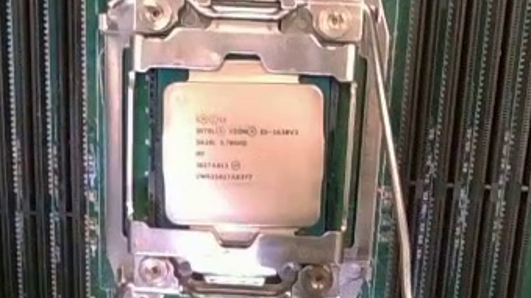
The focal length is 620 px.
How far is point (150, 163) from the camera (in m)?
0.167
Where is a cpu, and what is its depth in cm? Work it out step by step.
Pixel: (244, 152)
Endpoints: (163, 156), (324, 156)
Apparent size = 324 − 163 = 161 px
Physical size ≈ 4.2 cm
Depth = focal length × physical size ÷ apparent size = 620 × 4.2 ÷ 161 = 16.2 cm
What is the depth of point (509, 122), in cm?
16.4
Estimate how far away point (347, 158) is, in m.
0.161
